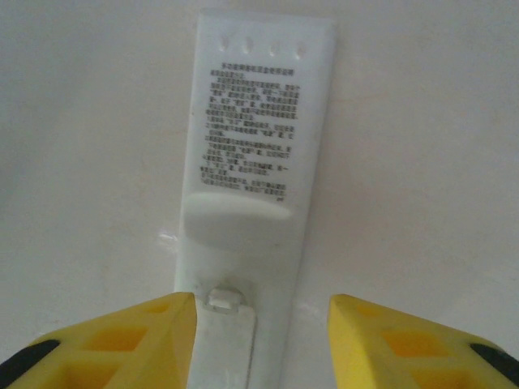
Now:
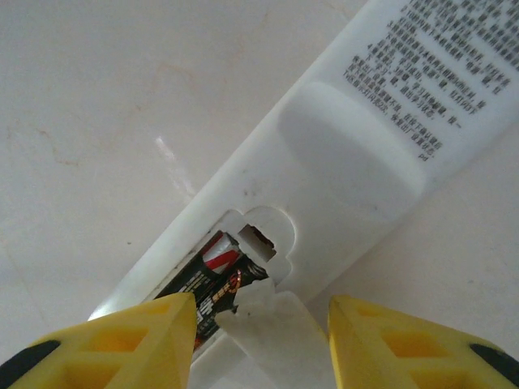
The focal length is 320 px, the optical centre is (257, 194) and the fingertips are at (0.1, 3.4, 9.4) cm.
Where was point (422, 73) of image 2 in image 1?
[243, 153]
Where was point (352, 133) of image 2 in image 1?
[230, 212]
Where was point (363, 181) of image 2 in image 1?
[257, 234]
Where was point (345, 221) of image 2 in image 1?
[266, 264]
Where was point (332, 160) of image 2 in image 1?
[230, 234]
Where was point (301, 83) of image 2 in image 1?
[183, 200]
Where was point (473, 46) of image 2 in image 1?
[258, 122]
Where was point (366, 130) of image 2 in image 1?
[237, 205]
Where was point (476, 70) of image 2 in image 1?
[271, 133]
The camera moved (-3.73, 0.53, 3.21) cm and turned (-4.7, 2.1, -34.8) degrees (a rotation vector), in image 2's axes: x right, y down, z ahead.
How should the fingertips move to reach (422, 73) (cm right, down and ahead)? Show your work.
Match in image 1: (243, 153)
Lens distortion: small
Corrected for the turn = (243, 153) rotated by (4.7, -2.1, 34.8) degrees = (266, 123)
Shift in x = 266 - 422 = -156 px
Pixels from centre = 266 - 257 = 9 px
Depth = (focal length * move right - pixels from centre * move ahead) / shift = (320 * (-3.73) - 9 * 3.21) / (-156) = (-1193.6 - 28.89) / (-156) = -1222.49 / (-156) = 7.8 cm
Right of the camera = (x - centre x) * depth / focal length = (422 - 257) * 7.8 / 320 = 4.0 cm
Down from the camera = (y - centre y) * depth / focal length = (73 - 194) * 7.8 / 320 = -2.9 cm
Offset = (right, down, depth) - fingertips = (4.0, -2.9, 7.8) - (0.1, 3.4, 9.4) = (3.9, -6.3, -1.6) cm
If I closed now, would that point be between the fingertips? no
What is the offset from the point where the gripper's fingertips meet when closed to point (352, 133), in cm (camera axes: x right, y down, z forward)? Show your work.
Match in image 1: (230, 212)
Lens distortion: small
Corrected for the turn = (230, 212) rotated by (4.7, -2.1, 34.8) degrees = (221, 165)
Shift in x = 221 - 352 = -131 px
Pixels from centre = 221 - 257 = -36 px
Depth = (focal length * move right - pixels from centre * move ahead) / shift = (320 * (-3.73) - (-36) * 3.21) / (-131) = (-1193.6 - (-115.56)) / (-131) = -1078.04 / (-131) = 8.2 cm
Right of the camera = (x - centre x) * depth / focal length = (352 - 257) * 8.2 / 320 = 2.4 cm
Down from the camera = (y - centre y) * depth / focal length = (133 - 194) * 8.2 / 320 = -1.6 cm
Offset = (right, down, depth) - fingertips = (2.4, -1.6, 8.2) - (0.1, 3.4, 9.4) = (2.3, -5.0, -1.2) cm
If I closed now, would that point be between the fingertips? no
